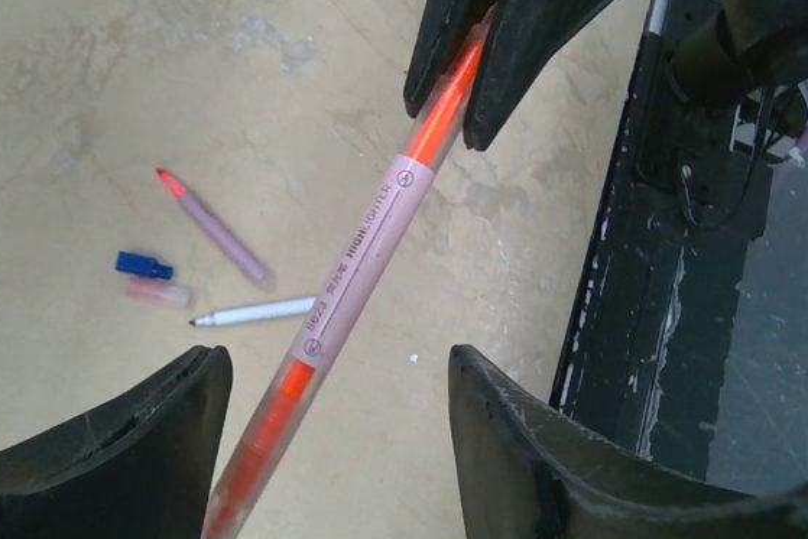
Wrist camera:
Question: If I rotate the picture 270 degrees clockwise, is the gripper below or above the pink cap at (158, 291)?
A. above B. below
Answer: A

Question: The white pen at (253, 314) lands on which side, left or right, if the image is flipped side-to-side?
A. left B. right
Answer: B

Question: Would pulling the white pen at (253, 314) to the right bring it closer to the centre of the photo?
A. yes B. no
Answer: A

